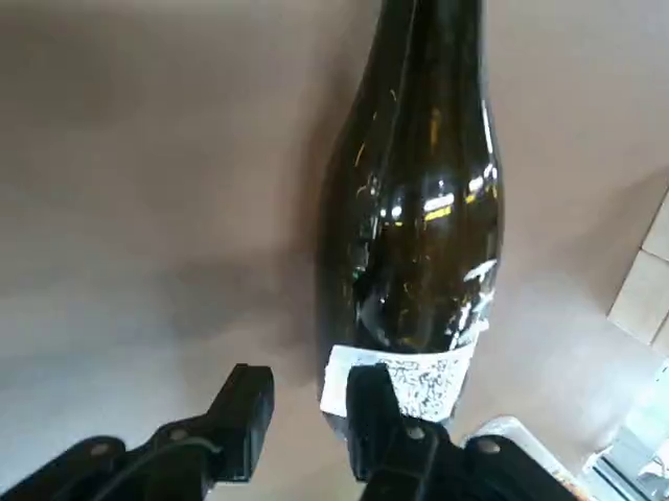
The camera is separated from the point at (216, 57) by 6 in.
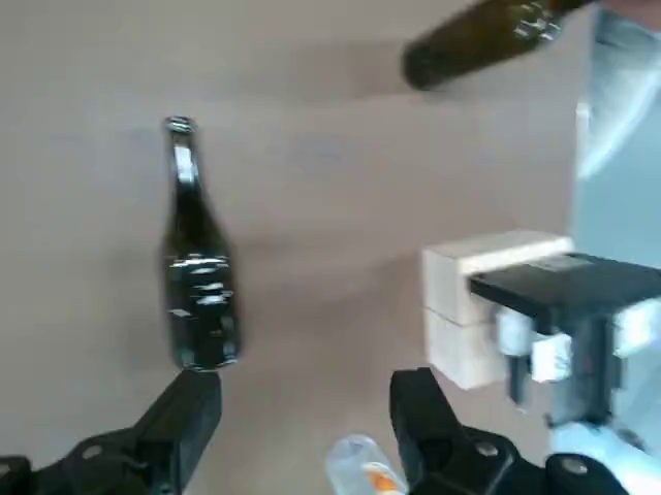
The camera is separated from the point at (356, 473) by 23 in.
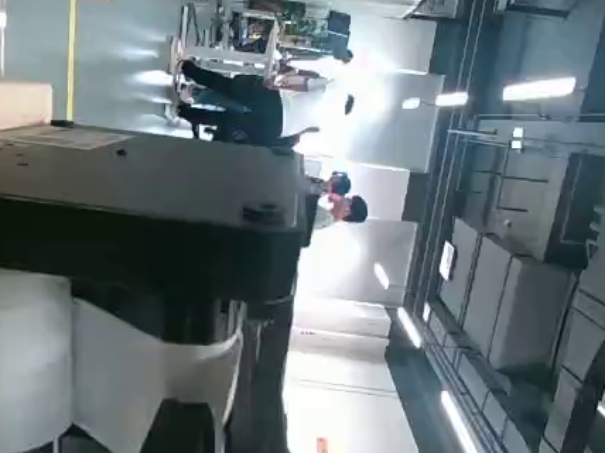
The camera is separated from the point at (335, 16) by 255 in.
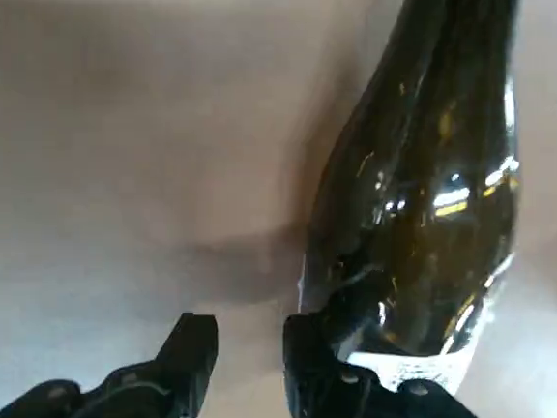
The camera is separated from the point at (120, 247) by 6 in.
